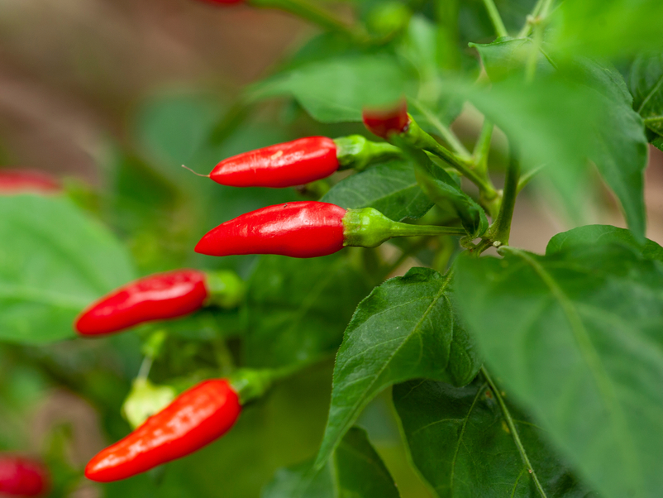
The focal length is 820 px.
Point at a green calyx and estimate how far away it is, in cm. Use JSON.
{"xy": [384, 228], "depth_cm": 11.9}
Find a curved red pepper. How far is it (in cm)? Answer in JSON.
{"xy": [169, 432], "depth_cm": 13.4}
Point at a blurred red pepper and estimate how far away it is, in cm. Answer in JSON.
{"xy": [159, 300], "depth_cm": 15.5}
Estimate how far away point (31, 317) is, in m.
0.171
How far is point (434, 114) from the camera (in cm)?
14.0
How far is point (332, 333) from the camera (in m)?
0.155
